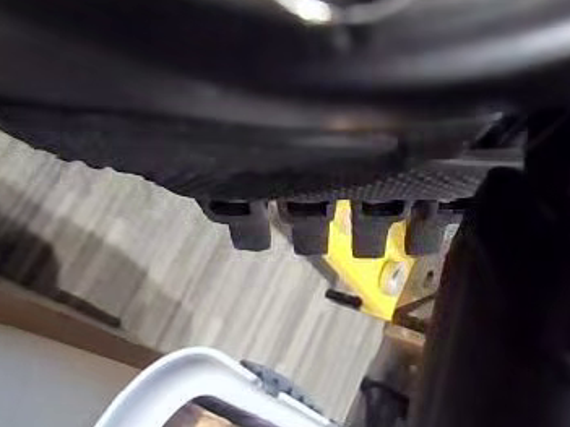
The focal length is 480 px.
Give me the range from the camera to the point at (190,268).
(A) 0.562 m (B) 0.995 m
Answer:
(B)
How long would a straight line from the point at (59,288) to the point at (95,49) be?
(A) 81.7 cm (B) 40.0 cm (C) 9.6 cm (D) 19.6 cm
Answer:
(A)
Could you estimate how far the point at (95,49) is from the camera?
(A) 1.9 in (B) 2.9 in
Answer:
(A)
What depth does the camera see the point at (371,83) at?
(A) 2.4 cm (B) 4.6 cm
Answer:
(B)
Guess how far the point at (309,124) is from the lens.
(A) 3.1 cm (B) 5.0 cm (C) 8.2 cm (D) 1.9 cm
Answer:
(B)
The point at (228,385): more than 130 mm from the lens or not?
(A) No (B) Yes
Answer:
(B)
